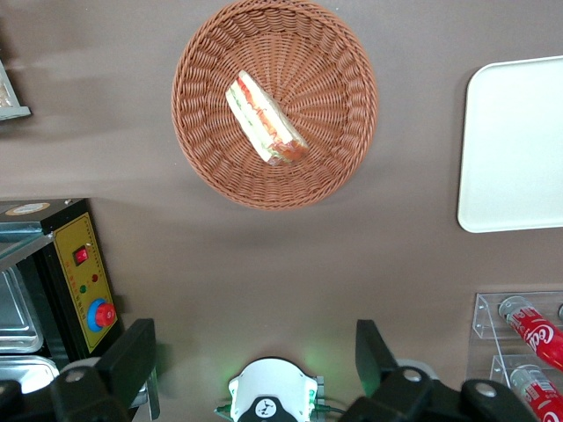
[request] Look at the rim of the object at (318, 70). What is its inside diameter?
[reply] 11 inches.
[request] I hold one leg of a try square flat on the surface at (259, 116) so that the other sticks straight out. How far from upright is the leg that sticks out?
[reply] 42 deg.
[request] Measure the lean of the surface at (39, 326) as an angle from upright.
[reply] 74 deg.
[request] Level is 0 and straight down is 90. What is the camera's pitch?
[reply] 69 deg.
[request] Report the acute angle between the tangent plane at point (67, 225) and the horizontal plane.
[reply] 87 deg.
